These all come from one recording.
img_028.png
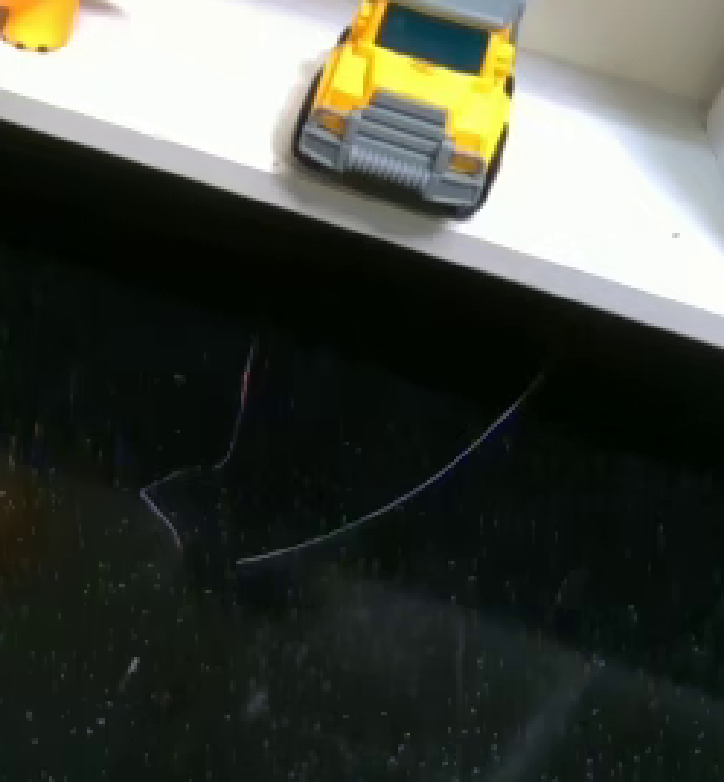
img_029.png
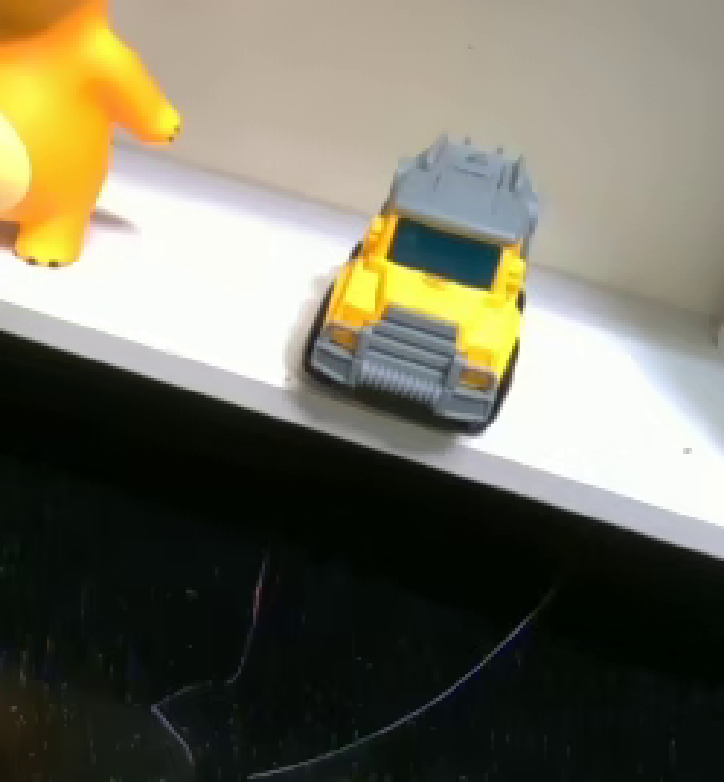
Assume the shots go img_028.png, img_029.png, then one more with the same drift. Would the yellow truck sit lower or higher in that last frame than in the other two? Lower
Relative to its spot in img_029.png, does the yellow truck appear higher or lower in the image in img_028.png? Higher
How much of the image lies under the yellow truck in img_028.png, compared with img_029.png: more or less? More
